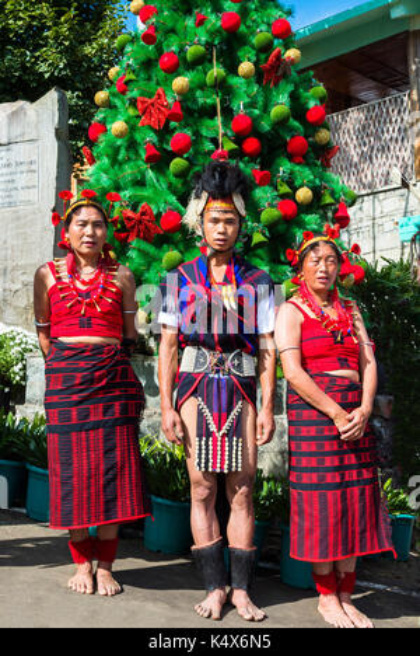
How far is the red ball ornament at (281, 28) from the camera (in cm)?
447.3
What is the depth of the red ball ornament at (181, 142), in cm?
429.3
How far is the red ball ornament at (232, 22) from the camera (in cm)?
435.5
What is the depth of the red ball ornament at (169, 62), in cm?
436.7
